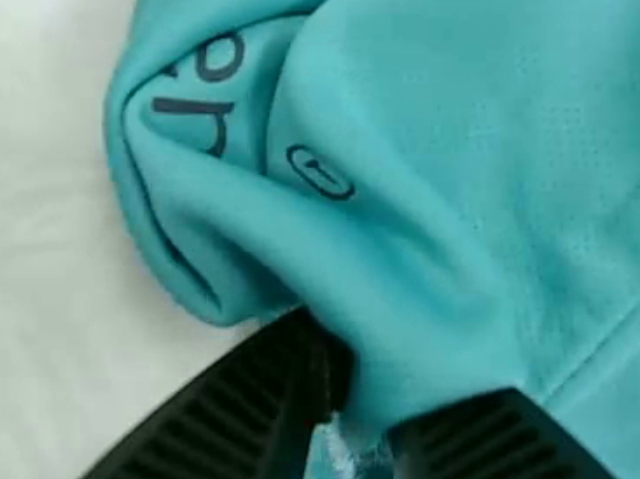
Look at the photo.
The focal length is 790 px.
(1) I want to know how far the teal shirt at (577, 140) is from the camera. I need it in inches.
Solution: It's 4.8 in away.
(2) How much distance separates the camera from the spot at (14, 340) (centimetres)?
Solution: About 17.7 cm from the camera.
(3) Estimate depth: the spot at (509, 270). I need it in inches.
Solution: Maybe 4.9 in.
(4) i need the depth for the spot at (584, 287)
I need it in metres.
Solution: 0.125 m or so.
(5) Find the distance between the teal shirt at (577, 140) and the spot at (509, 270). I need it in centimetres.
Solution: Just about 2.3 cm.
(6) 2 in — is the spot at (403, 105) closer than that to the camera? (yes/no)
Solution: no
